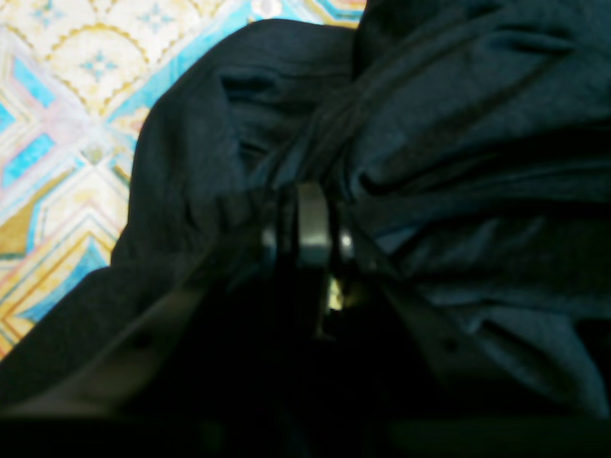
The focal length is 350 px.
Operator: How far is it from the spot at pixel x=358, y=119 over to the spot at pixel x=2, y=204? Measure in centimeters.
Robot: approx. 11.8 centimeters
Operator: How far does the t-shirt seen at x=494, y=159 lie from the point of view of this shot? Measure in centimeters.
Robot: approx. 11.7 centimeters
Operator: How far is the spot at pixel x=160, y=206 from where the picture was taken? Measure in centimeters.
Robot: approx. 10.8 centimeters
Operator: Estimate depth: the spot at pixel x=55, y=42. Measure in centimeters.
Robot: approx. 12.2 centimeters
